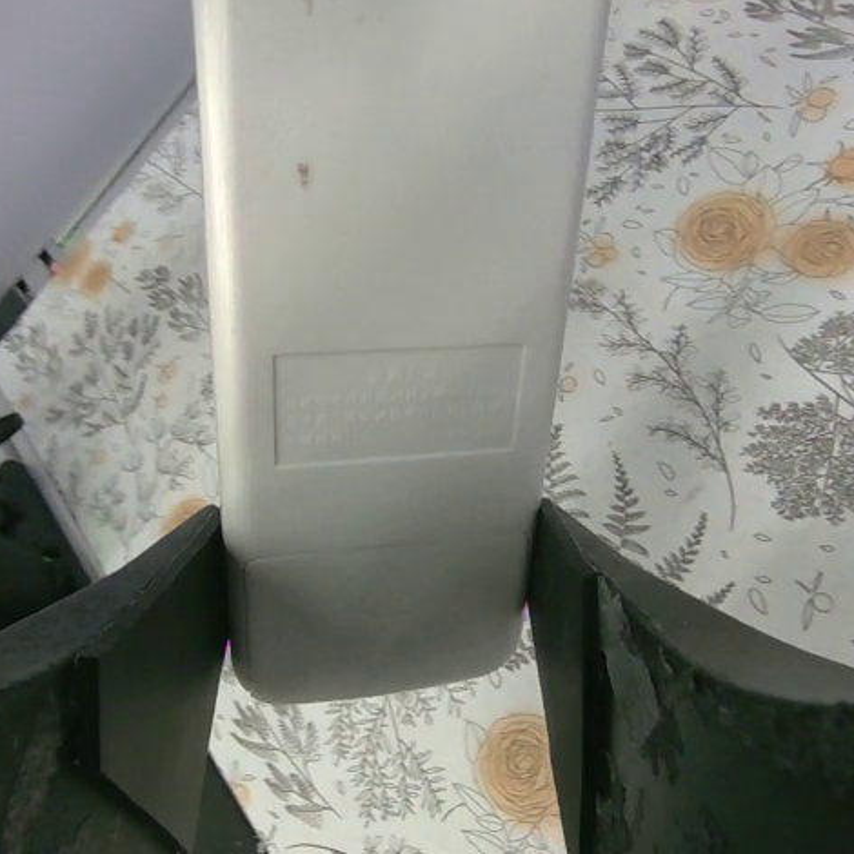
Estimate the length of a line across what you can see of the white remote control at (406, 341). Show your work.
Actual span ≈ 5.0 cm
Opposite edges: (213, 341), (560, 341)
Span in pixels = 560 − 213 = 347 px
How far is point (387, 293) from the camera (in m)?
0.11
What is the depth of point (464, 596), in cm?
13.0
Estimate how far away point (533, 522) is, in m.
0.13
